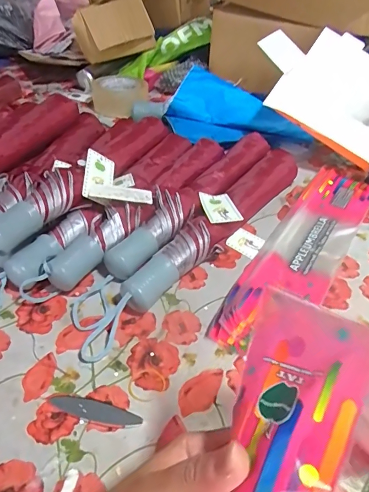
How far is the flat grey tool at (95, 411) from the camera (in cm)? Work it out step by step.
Edge pixels: (48, 399), (142, 422)
True span parallel to the image plane ≈ 8.2 cm
Apparent span = √((142 - 48)² + (422 - 399)²) = 97 px
Focal length ≈ 390 px
Distance = focal length × true span / apparent span = 390 × 8.2 / 97 = 33.0 cm
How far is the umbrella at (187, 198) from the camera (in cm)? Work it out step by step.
Edge pixels: (108, 271), (260, 135)
True span parallel to the image plane ≈ 27.8 cm
Apparent span = √((260 - 108)² + (271 - 135)²) = 204 px
Distance = focal length × true span / apparent span = 390 × 27.8 / 204 = 53.1 cm
